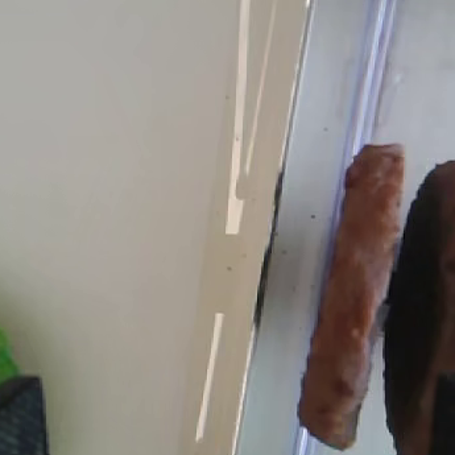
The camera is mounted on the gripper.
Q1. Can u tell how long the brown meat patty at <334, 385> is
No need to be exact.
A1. 79 millimetres

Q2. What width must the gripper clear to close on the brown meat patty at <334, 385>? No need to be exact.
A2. 14 millimetres

